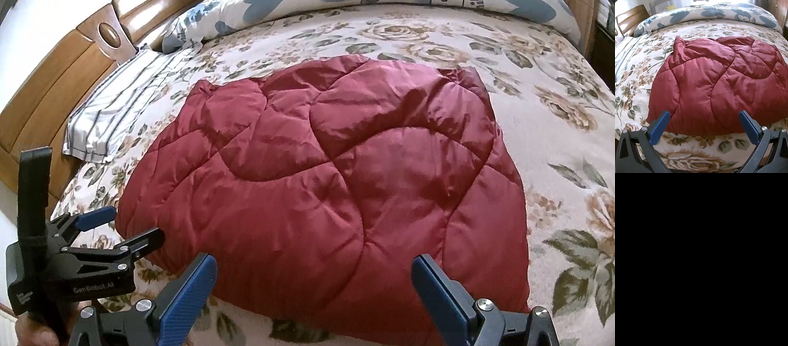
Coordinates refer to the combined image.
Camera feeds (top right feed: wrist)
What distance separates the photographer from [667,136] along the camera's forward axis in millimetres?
187

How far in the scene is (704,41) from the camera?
241 millimetres

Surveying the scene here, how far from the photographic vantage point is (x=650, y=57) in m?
0.40

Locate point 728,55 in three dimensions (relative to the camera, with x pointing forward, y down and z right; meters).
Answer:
(0.189, -0.079, 0.066)

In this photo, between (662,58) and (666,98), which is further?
(662,58)

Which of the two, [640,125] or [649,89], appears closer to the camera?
[640,125]

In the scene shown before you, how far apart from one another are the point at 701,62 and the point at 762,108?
6.49 inches

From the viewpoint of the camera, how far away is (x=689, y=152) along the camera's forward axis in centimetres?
16.1

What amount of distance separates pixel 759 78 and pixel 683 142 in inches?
9.58

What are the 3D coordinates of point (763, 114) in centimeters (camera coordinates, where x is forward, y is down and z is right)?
(12.0, 5.6, 12.2)

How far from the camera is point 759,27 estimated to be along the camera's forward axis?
536 millimetres

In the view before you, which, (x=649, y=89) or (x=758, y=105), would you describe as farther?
(x=649, y=89)

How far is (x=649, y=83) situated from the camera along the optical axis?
305 mm

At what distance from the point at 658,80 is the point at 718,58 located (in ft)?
0.50

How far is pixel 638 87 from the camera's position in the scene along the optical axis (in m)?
0.30

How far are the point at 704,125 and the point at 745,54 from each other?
0.20 metres

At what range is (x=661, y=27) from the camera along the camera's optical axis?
656 mm
